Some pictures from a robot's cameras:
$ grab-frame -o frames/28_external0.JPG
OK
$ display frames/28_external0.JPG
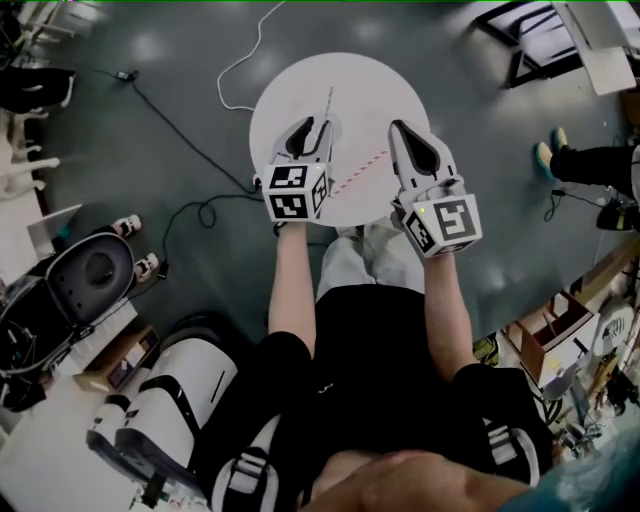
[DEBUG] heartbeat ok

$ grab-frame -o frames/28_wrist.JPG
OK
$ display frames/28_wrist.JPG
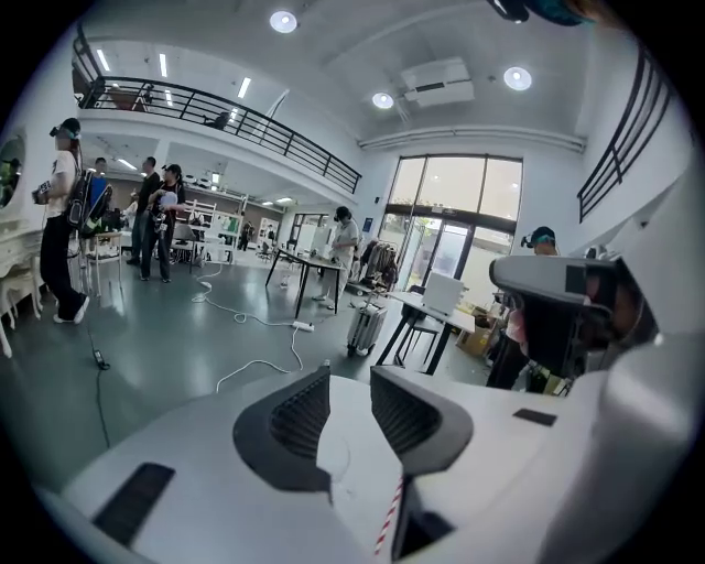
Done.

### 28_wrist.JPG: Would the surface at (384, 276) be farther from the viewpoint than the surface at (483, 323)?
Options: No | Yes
Yes

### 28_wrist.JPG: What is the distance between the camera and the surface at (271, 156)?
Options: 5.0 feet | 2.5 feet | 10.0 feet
10.0 feet

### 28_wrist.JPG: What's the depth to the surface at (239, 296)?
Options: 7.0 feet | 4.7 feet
7.0 feet

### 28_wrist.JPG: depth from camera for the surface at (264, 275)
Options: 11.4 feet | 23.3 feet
11.4 feet

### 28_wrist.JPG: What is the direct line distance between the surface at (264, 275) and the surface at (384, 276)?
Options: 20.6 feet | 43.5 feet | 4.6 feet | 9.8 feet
9.8 feet

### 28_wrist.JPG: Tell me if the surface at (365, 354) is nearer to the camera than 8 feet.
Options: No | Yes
Yes

